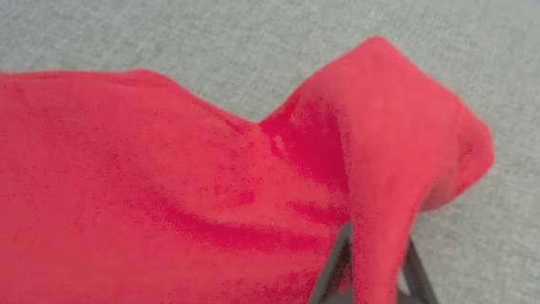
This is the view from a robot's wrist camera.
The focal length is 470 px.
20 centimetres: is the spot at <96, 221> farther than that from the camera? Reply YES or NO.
NO.

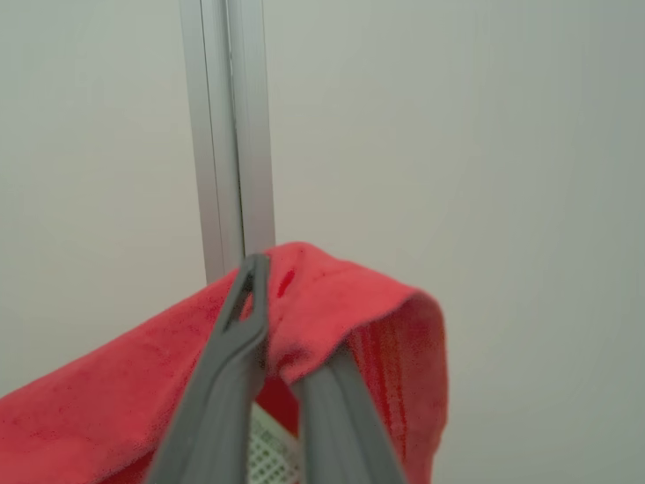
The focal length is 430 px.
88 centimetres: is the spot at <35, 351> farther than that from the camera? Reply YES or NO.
NO.

